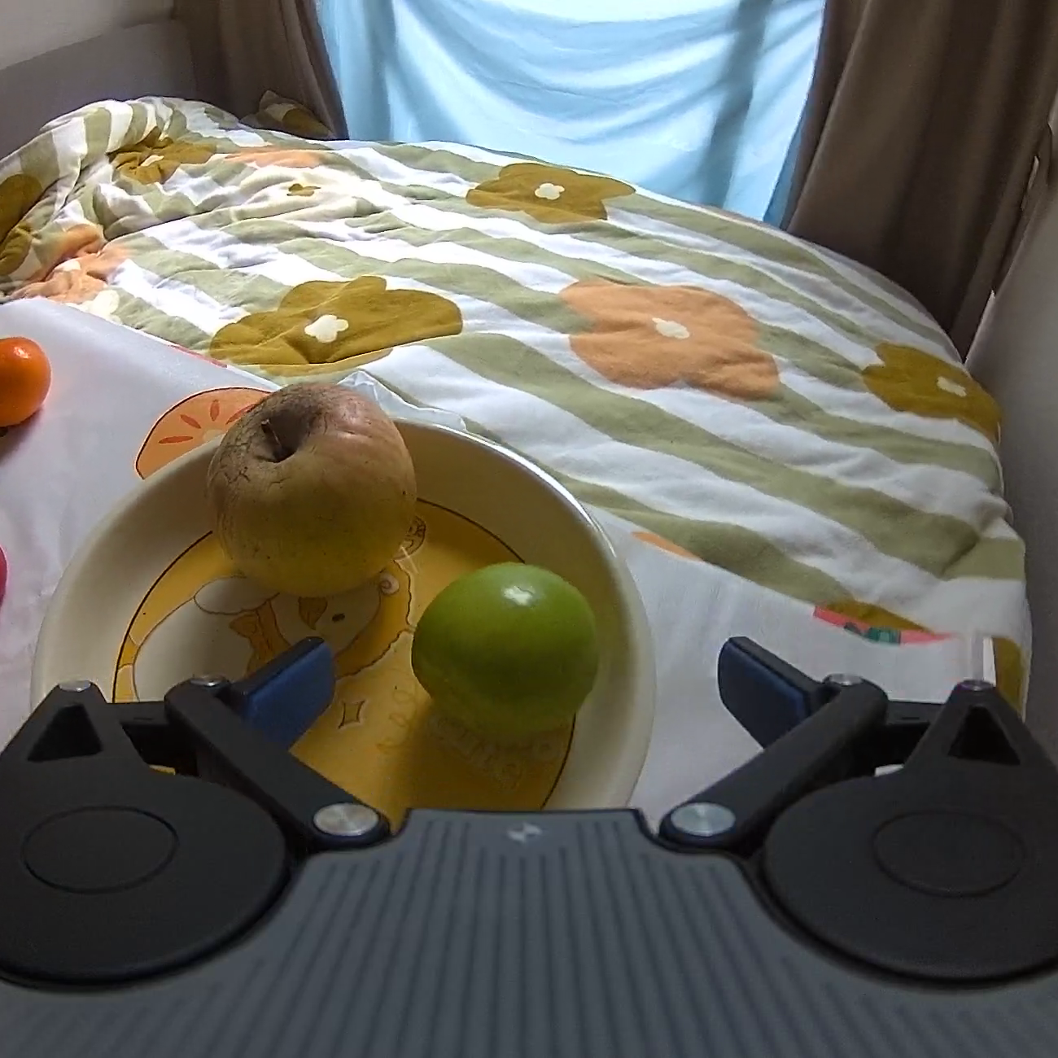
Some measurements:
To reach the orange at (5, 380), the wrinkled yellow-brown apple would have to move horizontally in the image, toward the left.
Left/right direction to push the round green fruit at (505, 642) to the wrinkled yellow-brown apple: left.
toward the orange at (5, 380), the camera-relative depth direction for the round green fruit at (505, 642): farther
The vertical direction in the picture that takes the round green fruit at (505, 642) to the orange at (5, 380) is up.
